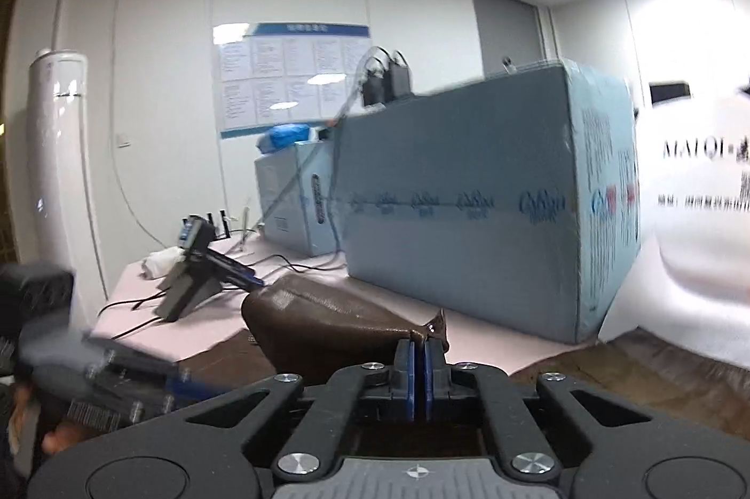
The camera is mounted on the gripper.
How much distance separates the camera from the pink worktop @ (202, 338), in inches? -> ~19.7 in
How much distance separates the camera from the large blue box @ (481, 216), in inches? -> ~17.0 in
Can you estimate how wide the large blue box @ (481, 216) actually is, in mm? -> ~271 mm
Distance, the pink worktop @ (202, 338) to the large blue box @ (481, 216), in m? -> ~0.413 m
